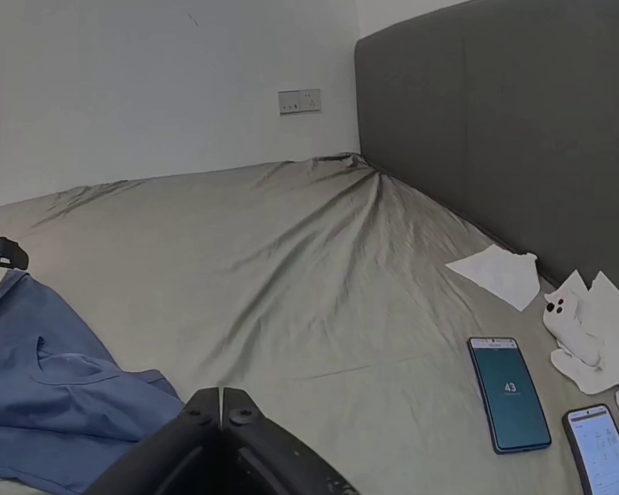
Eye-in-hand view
> Is the spot at pixel (460, 156) or is the spot at pixel (234, 45) the farther one from the camera?
Comparing the spot at pixel (234, 45) and the spot at pixel (460, 156), the more distant object is the spot at pixel (234, 45).
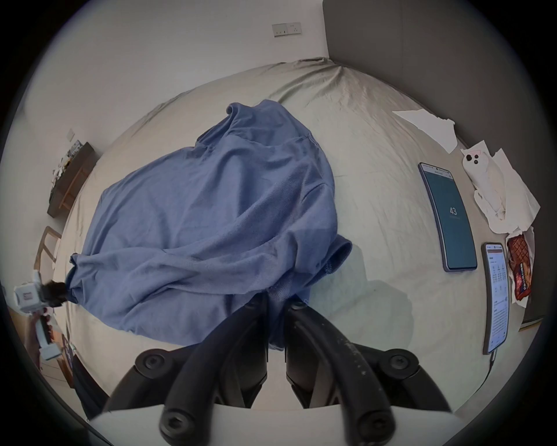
> Is the spot at pixel (142, 192) or is the spot at pixel (256, 195) the farther one from the camera?
Comparing the spot at pixel (256, 195) and the spot at pixel (142, 192), the more distant object is the spot at pixel (142, 192).
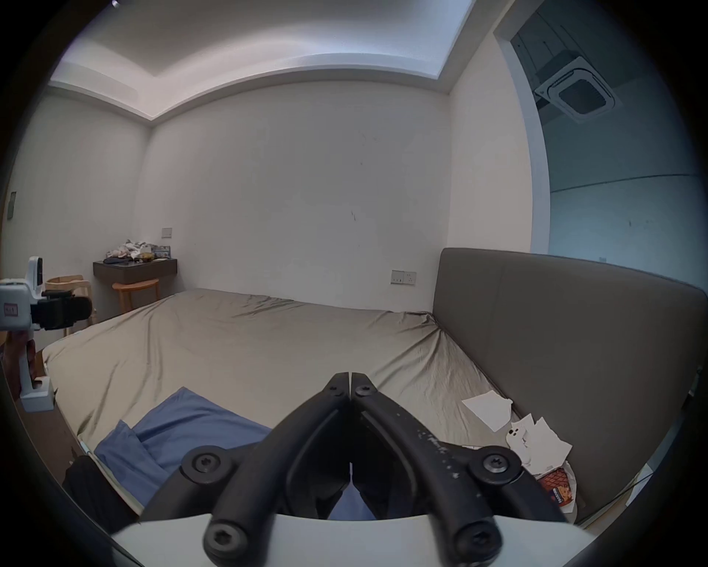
> Is the spot at pixel (421, 411) or is the spot at pixel (377, 258) the farther one from the camera?
Comparing the spot at pixel (377, 258) and the spot at pixel (421, 411), the more distant object is the spot at pixel (377, 258).
